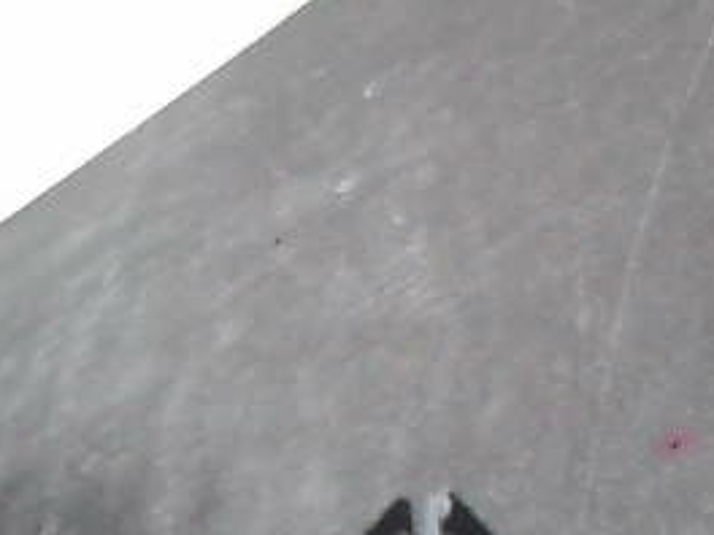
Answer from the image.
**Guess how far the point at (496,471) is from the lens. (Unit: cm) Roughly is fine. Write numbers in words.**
Thirty-three centimetres

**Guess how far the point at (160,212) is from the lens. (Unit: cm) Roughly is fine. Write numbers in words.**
Sixty-five centimetres

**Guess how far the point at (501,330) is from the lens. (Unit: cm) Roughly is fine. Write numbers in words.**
Thirty-eight centimetres

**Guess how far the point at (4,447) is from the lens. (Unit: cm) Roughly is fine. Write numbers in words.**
Fifty-five centimetres

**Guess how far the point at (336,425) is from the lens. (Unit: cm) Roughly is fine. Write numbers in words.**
Forty centimetres

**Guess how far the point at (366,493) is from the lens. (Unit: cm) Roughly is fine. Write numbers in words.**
Thirty-six centimetres

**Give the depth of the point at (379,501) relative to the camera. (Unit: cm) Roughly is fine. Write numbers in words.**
Thirty-five centimetres

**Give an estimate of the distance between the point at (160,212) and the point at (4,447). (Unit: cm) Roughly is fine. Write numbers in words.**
Sixteen centimetres

